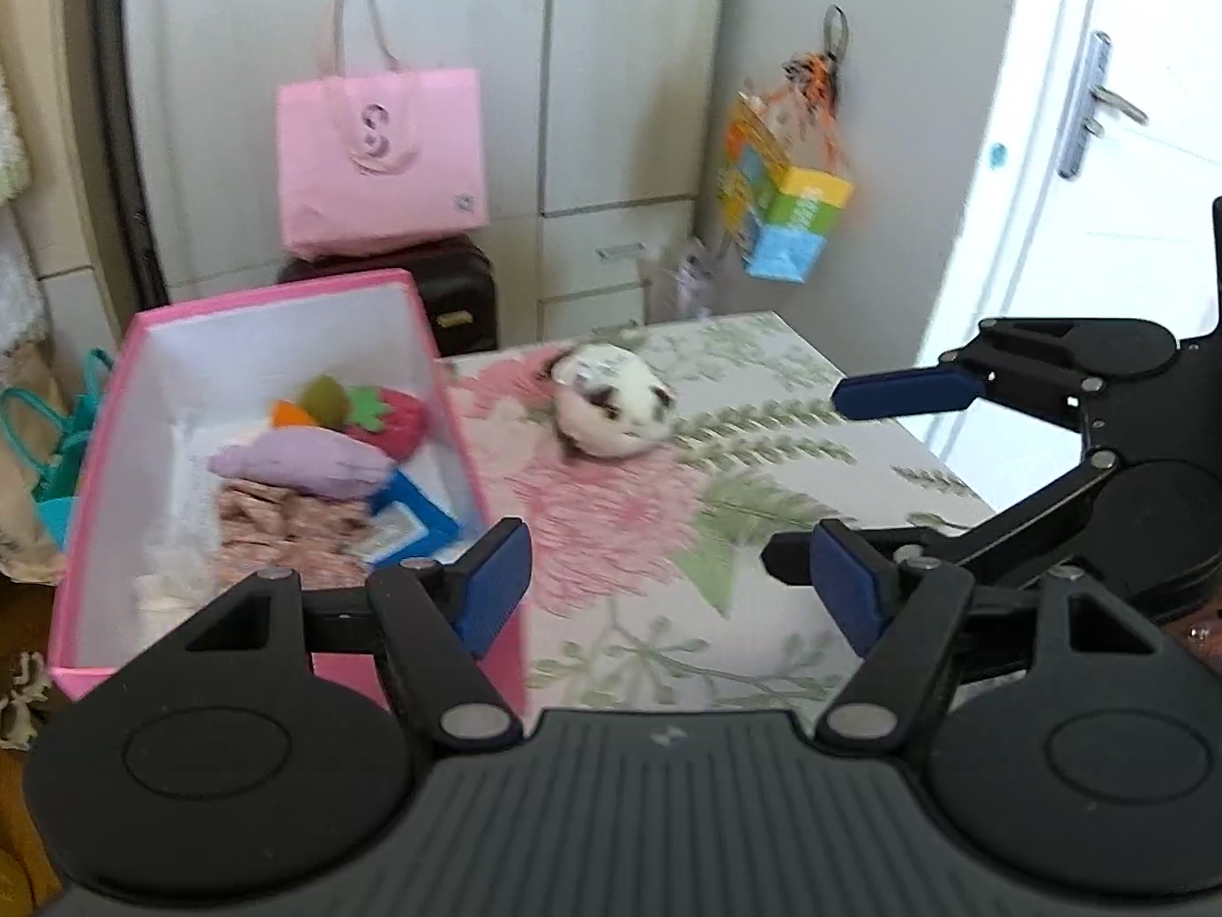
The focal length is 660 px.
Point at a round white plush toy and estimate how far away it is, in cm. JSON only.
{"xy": [610, 400], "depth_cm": 42.9}
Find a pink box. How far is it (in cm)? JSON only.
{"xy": [198, 376], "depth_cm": 38.8}
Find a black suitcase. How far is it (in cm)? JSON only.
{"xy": [453, 277], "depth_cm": 95.0}
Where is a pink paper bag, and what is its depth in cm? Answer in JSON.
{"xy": [380, 157], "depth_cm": 87.0}
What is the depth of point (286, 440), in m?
0.324
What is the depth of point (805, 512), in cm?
43.8
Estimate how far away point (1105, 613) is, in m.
0.074
